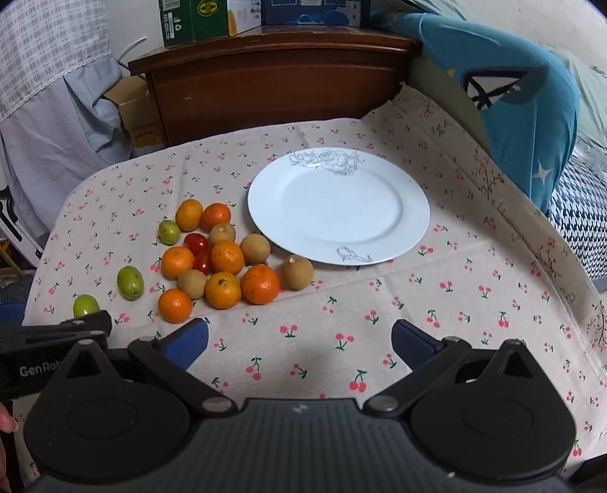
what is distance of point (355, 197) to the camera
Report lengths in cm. 32.7 cm
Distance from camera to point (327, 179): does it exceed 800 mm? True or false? False
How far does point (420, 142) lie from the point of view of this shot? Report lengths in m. 0.372 m
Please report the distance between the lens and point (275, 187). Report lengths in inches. 13.0 in
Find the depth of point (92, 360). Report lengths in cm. 6.6 cm
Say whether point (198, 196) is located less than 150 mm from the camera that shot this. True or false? False
